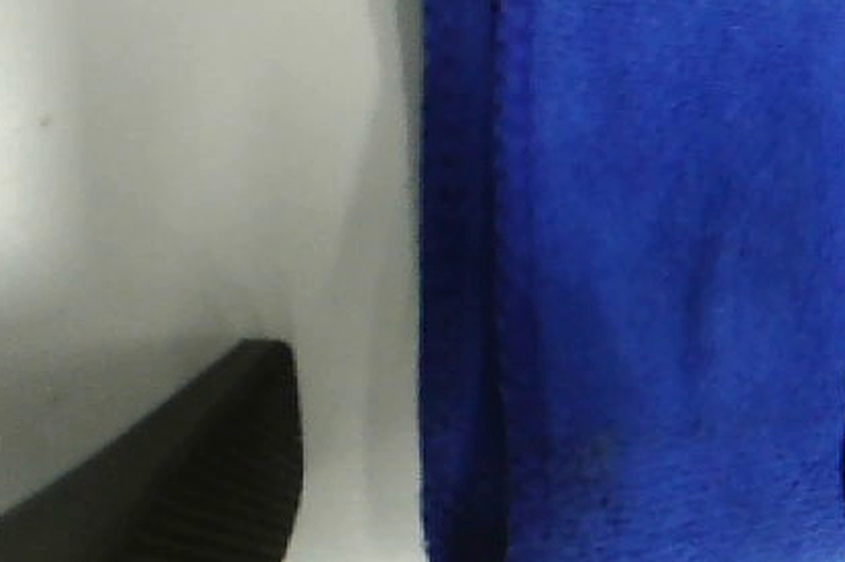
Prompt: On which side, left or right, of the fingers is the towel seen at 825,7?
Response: right

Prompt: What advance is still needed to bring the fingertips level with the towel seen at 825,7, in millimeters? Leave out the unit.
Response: 40

